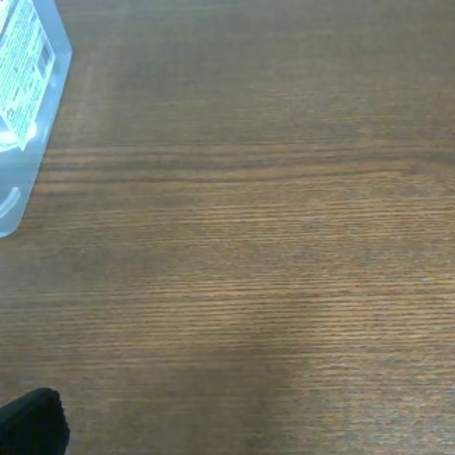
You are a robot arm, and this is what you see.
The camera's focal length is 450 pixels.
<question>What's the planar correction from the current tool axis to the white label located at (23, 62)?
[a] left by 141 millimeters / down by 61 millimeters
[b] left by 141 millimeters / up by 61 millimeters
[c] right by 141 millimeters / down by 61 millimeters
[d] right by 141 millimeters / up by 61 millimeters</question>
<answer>b</answer>
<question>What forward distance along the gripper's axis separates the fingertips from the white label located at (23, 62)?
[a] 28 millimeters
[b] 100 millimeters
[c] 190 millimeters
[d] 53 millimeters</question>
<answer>c</answer>
